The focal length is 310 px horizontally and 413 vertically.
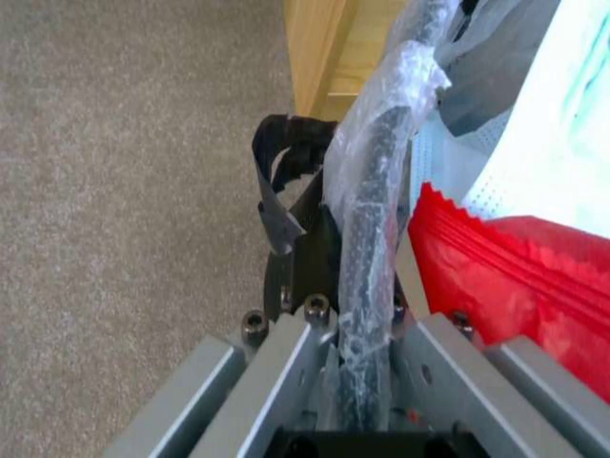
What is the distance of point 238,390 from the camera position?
0.073 meters

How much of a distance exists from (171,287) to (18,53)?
310 millimetres

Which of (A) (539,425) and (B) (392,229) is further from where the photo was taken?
(B) (392,229)

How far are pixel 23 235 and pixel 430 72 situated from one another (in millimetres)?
445

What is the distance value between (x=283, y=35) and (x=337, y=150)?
0.425m

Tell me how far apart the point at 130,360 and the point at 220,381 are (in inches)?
13.14

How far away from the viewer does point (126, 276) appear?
0.371 meters

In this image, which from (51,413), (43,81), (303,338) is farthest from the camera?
(43,81)

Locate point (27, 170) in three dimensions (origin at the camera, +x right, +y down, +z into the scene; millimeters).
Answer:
(-334, -55, 373)

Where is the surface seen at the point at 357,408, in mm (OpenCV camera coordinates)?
(16, 40, 92)

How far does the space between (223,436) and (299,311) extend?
0.159 ft

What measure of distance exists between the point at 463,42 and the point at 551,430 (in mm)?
130

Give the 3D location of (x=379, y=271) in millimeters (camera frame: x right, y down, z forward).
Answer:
(24, 9, 96)

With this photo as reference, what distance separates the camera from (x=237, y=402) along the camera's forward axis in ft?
0.232

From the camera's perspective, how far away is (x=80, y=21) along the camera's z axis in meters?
0.431

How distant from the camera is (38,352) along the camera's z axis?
0.334 metres

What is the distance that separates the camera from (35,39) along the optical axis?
1.350 ft

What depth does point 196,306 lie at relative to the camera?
381mm

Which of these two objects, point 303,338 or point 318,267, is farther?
point 318,267

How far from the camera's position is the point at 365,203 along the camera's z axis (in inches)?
4.03

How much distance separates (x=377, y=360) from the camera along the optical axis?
93 millimetres

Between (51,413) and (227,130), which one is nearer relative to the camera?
(51,413)

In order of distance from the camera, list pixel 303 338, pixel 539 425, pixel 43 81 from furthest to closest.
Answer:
1. pixel 43 81
2. pixel 303 338
3. pixel 539 425
